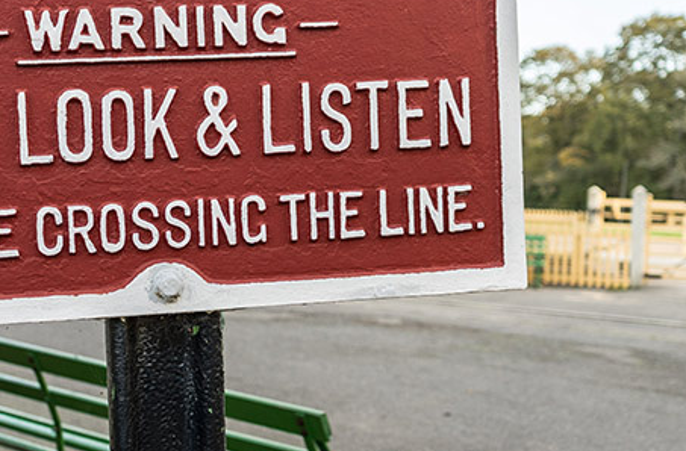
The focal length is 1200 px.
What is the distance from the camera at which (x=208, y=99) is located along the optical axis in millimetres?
2038

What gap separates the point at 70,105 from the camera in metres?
1.97

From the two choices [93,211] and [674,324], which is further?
[674,324]

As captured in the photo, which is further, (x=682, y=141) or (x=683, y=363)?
(x=682, y=141)

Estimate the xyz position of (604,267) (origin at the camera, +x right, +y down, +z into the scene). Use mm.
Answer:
(4280, 676, 20456)

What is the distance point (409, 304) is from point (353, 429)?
8148 millimetres

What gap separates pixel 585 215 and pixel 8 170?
2013 cm

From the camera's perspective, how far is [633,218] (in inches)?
814

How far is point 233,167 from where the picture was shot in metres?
2.06

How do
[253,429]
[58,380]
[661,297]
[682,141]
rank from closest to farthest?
[253,429] < [58,380] < [661,297] < [682,141]

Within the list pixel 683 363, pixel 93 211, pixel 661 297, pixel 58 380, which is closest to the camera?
pixel 93 211

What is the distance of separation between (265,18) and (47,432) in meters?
4.16

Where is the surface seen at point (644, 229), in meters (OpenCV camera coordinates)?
(4.99, 0.05, 20.77)

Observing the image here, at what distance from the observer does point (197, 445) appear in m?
2.08

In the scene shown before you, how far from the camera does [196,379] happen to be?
6.79ft

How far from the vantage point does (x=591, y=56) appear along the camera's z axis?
1869 inches

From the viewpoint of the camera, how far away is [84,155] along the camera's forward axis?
1976mm

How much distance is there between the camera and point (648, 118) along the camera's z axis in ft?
141

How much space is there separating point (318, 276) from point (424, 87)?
394 millimetres

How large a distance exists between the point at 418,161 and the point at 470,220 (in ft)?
0.49

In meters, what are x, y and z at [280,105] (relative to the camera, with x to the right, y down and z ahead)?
(-0.11, -0.21, 2.08)

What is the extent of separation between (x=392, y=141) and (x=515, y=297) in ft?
53.4

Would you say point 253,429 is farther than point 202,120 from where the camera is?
Yes
